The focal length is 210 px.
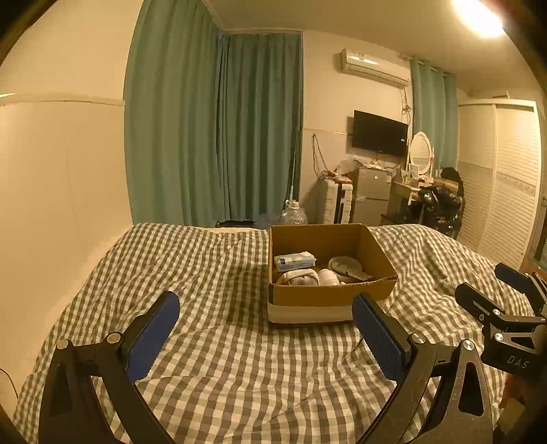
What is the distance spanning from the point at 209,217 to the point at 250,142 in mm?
1007

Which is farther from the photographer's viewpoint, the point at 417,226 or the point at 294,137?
the point at 294,137

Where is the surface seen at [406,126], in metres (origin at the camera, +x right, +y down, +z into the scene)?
(1.732, -1.316, 1.898)

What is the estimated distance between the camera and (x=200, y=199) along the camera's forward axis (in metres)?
1.83

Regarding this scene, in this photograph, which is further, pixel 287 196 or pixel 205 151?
pixel 287 196

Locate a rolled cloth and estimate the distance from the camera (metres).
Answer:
[297, 277], 0.388 metres

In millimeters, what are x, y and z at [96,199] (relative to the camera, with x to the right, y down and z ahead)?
(-601, -125, 571)

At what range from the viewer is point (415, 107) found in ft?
5.92

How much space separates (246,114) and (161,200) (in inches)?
62.74

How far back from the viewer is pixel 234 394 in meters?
0.19

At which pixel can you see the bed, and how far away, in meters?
[222, 341], 0.285 meters

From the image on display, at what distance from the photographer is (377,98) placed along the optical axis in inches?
73.68

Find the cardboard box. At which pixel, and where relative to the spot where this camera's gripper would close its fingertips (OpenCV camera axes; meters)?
[333, 297], offset (0.108, 0.064, 0.179)

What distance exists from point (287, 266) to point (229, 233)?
30.1 centimetres

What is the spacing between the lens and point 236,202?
2.55 m

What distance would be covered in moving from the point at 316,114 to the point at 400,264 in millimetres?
2191

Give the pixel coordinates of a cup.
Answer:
(328,277)

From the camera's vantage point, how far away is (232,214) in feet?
8.54

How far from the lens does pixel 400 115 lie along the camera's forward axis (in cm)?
190.6

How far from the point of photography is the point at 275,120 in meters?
2.17

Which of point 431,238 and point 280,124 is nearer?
point 431,238
